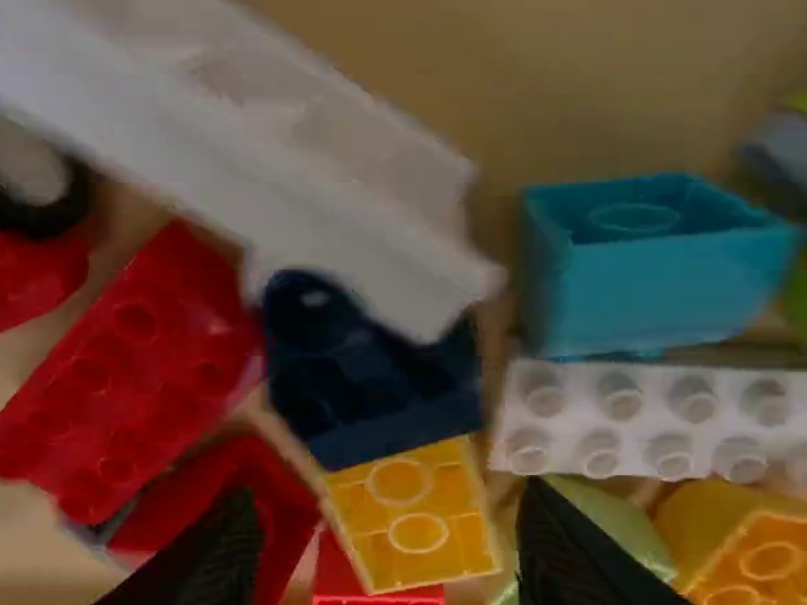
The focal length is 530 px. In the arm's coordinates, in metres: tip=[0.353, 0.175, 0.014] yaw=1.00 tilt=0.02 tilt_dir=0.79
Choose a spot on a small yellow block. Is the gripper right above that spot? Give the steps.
Small yellow block: pixel (406, 510)
Going straight down, the gripper lands at: (386, 463)
Error right in the image ~ 0.004 m
Error up in the image ~ -0.014 m
Image right, in the arm's axes = (cos(yaw), sin(yaw)) = (cos(1.00), sin(1.00)) = (0.540, 0.841)
Image up, in the arm's axes = (-sin(yaw), cos(yaw)) = (-0.841, 0.540)
Move = error right * image right + error up * image up = 0.004 * (0.540, 0.841) + (-0.014) * (-0.841, 0.540) = (0.014, -0.004) m
Target = tip + move = (0.353, 0.175) + (0.014, -0.004) = (0.367, 0.171) m
Distance to move = sqrt(0.014**2 + (-0.004)**2) = 0.015 m
Lined up (within 0.02 m)? 0.015 < 0.02, so yes
